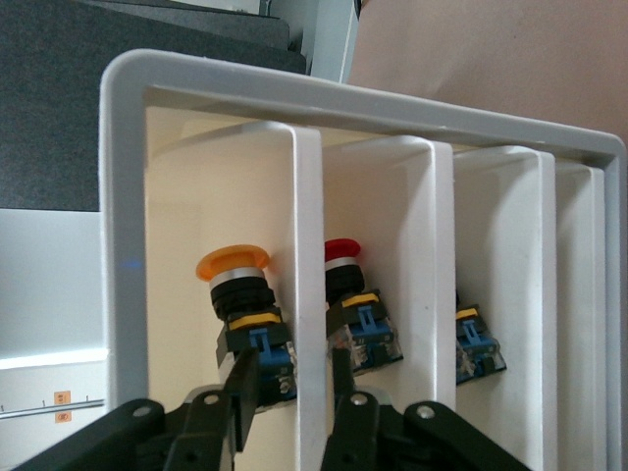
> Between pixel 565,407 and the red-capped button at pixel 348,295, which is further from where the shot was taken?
pixel 565,407
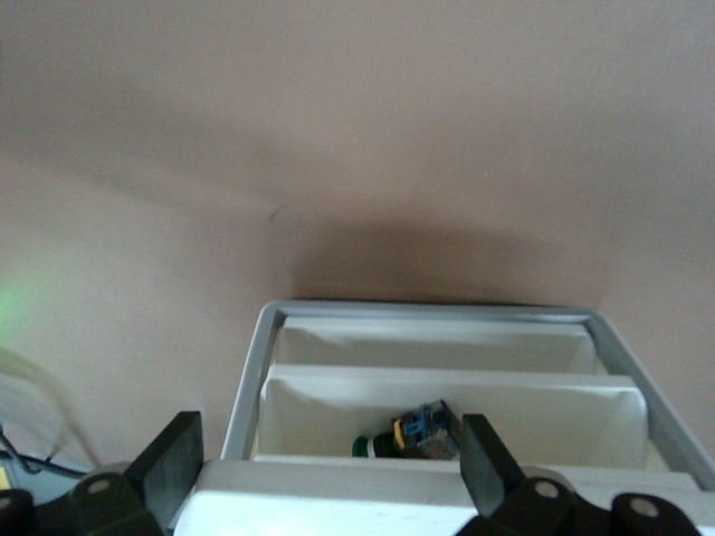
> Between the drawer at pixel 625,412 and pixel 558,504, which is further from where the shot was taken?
the drawer at pixel 625,412
